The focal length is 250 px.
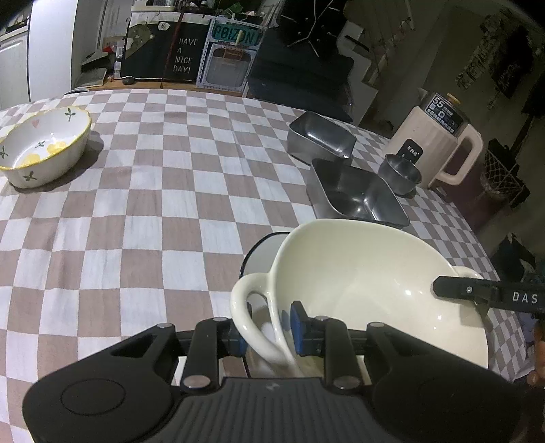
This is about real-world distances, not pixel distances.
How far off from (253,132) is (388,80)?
253.4 cm

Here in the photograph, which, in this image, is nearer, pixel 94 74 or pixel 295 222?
pixel 295 222

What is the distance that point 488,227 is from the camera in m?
1.577

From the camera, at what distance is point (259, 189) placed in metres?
0.303

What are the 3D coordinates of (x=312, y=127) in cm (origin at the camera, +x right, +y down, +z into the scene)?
(7.5, -22.7, 43.4)

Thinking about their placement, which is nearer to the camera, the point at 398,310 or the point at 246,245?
the point at 398,310

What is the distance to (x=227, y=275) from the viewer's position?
0.221 m

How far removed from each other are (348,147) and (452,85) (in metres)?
2.563

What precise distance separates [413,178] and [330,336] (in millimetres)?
489

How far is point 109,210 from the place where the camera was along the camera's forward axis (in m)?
0.215

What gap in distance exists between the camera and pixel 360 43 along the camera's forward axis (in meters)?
1.458

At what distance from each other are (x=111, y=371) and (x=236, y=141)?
14.12 inches

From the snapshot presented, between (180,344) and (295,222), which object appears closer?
(180,344)

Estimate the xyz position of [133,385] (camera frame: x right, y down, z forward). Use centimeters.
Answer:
(-3.6, 3.6, 5.3)

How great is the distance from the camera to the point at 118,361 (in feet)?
0.201

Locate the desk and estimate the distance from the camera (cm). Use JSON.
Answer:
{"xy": [136, 211], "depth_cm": 22.7}

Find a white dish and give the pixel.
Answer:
[262,252]

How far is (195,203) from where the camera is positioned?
0.846 ft

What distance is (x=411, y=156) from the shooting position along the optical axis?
468 mm

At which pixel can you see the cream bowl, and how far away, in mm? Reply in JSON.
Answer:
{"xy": [378, 292], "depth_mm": 206}
